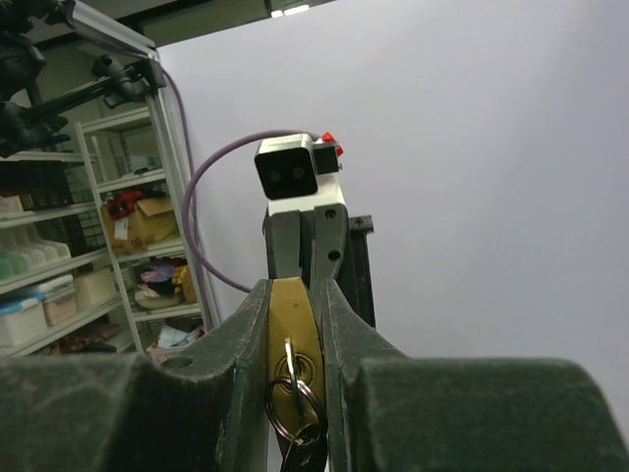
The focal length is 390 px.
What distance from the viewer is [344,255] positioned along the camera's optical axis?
0.801 ft

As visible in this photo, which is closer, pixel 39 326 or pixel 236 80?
pixel 236 80

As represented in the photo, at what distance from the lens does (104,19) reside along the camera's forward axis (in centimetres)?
46.3

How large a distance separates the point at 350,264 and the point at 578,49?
0.55 metres

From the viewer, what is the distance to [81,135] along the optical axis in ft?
6.43

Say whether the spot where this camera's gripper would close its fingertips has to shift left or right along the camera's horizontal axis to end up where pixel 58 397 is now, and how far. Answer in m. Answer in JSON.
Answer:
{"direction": "left", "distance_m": 0.016}

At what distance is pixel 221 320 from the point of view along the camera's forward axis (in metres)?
0.76

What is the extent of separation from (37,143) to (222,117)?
26.8cm

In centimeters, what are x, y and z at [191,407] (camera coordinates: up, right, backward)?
(-2.1, -1.6, -4.8)

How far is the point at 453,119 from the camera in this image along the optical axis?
60.1cm

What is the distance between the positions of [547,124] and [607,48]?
0.12 meters

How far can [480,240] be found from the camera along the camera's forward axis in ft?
2.16

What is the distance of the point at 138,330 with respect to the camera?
7.868 feet

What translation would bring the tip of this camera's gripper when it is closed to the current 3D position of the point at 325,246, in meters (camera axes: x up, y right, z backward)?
(0.015, 0.011, -0.090)

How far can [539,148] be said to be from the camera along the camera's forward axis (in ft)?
1.96

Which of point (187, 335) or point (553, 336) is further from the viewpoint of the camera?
point (187, 335)

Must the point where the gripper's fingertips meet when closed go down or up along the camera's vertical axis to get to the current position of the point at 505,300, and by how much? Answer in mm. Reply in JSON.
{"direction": "down", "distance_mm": 91}

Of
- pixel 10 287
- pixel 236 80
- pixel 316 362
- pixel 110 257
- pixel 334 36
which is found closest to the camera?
pixel 316 362

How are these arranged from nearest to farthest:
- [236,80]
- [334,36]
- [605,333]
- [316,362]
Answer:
[316,362] < [334,36] < [236,80] < [605,333]

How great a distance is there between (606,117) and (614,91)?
36 mm

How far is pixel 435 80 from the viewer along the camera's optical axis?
1.925ft

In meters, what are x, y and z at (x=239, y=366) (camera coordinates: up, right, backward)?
(-0.024, -0.015, -0.072)

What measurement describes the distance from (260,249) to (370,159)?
0.825 ft

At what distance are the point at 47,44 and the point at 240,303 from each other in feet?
8.92

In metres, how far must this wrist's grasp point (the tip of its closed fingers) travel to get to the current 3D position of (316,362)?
0.04

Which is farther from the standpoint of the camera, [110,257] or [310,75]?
[110,257]

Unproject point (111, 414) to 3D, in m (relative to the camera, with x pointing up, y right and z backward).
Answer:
(-0.015, -0.017, -0.032)
